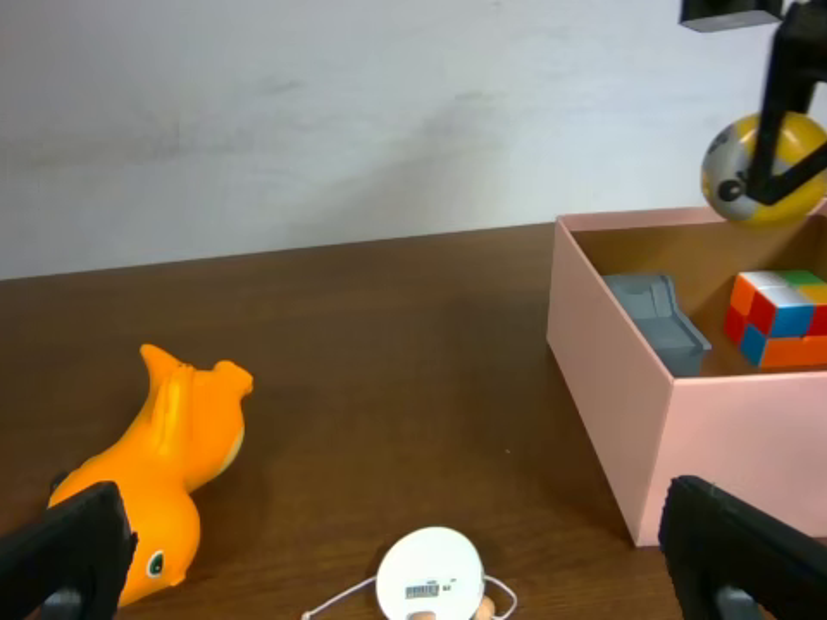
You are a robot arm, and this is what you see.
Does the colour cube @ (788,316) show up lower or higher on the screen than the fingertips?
Higher
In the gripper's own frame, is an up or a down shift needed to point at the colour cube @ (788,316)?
Down
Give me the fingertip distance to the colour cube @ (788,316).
About 370 mm
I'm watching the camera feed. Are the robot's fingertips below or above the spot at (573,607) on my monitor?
Above
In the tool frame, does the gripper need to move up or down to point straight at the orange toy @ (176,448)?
Down
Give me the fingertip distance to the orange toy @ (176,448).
About 215 mm
